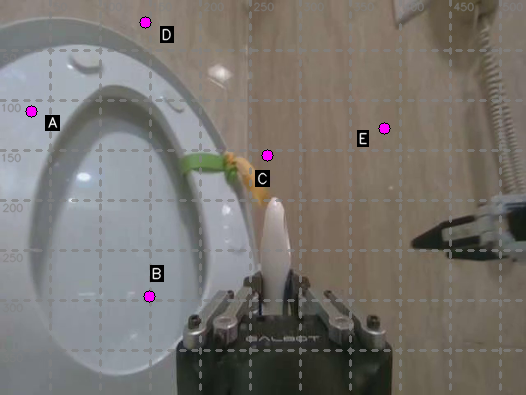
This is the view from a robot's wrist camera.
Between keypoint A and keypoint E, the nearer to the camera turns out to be keypoint A.
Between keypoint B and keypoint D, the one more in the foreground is keypoint B.
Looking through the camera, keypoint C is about 94 centimetres away.
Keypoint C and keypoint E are 41 centimetres apart.
